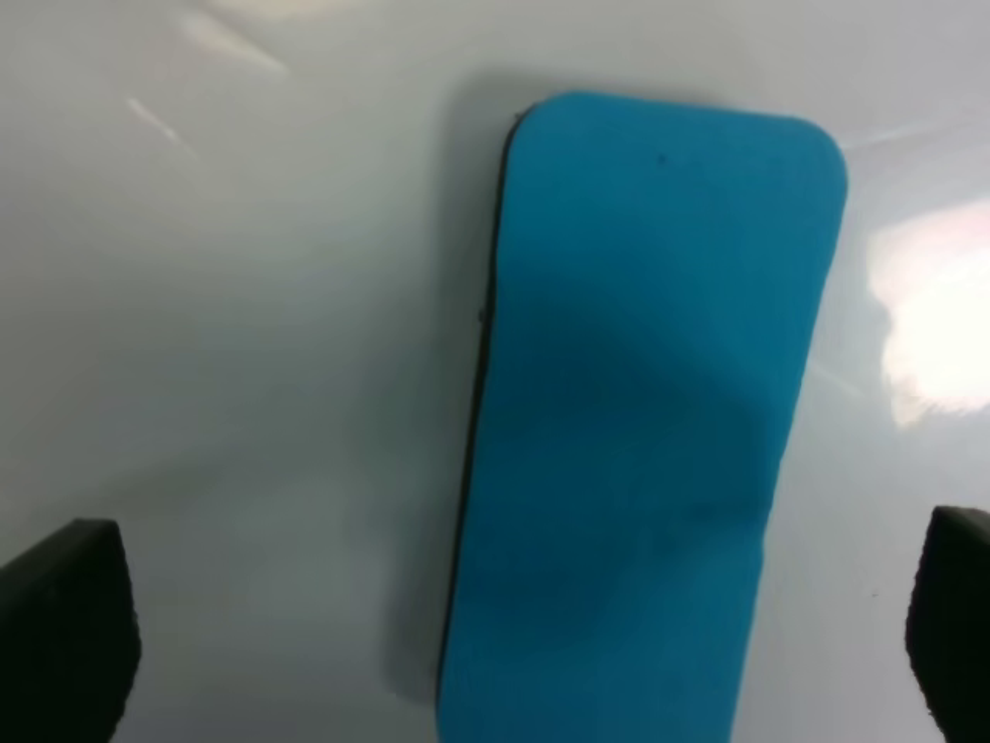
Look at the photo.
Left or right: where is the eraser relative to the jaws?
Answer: right
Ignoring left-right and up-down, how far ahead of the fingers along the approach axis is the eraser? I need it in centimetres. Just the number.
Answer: 2.7
